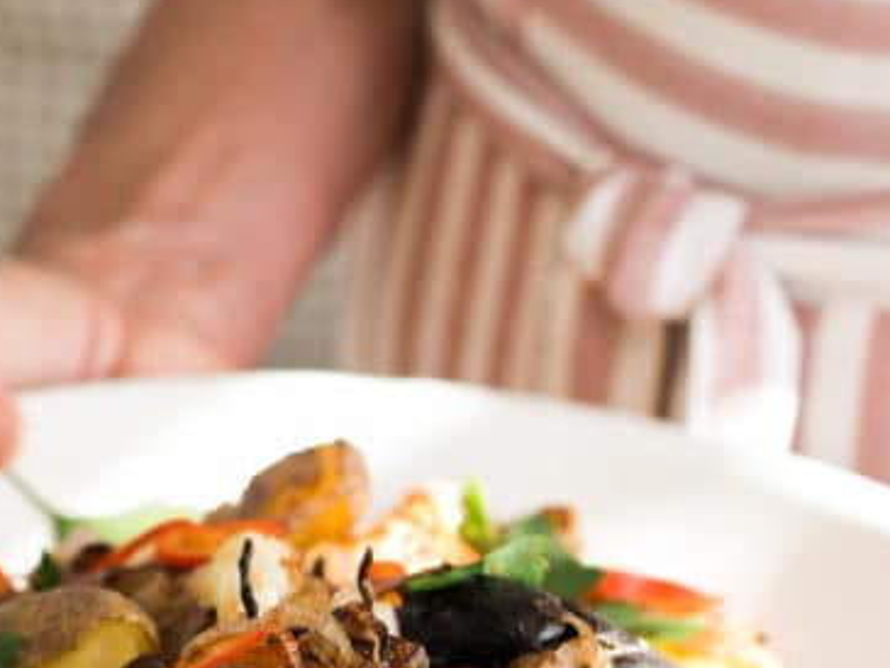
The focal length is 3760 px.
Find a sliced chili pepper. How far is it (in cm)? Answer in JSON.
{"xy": [176, 544], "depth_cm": 74.1}
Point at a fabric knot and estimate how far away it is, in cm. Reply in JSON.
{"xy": [696, 291], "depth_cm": 84.1}
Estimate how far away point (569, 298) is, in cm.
87.5
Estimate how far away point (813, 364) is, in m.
0.844
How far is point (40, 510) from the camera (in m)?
0.806
